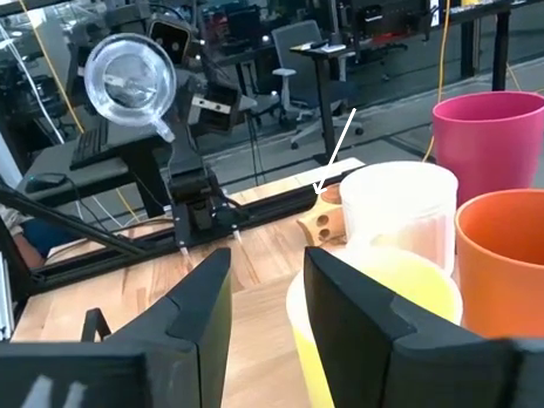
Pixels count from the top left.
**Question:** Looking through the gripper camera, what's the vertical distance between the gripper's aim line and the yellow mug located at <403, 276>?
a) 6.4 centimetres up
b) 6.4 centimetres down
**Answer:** b

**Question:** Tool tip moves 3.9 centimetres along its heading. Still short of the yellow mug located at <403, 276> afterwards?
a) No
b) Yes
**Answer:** b

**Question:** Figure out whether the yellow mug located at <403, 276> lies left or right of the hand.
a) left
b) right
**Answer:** b

